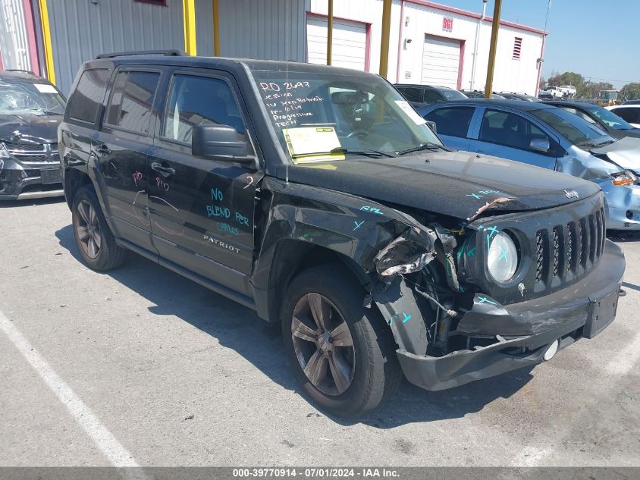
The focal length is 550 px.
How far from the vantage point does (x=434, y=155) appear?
3.90 meters

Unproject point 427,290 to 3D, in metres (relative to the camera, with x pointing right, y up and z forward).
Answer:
(0.53, -0.25, 2.70)

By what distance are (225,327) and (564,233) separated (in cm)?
255

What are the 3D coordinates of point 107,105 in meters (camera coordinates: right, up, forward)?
(-1.89, 1.20, 4.85)

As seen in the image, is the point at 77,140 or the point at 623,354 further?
the point at 77,140

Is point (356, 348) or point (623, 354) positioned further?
point (623, 354)

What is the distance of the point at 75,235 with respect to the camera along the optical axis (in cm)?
564

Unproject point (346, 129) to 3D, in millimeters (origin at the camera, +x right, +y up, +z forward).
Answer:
(184, 758, 3735)

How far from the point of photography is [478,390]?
347 cm

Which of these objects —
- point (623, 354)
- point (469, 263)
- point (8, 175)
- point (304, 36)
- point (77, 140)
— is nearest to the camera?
point (469, 263)

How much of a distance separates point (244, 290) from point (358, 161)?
3.68 feet

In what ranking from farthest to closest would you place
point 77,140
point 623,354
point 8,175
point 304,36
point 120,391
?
point 304,36, point 8,175, point 77,140, point 623,354, point 120,391

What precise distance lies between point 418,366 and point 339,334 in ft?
1.71

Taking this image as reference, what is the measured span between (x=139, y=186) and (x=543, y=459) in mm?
3375

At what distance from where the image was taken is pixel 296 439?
2932 mm

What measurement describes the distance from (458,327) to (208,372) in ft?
5.85

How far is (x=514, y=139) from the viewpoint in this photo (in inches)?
282

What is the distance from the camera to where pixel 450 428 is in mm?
3069

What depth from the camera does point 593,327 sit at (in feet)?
9.49

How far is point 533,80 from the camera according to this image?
1187 inches

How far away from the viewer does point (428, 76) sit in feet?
79.8

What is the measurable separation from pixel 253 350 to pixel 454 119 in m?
5.20

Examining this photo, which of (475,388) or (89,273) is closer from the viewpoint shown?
(475,388)
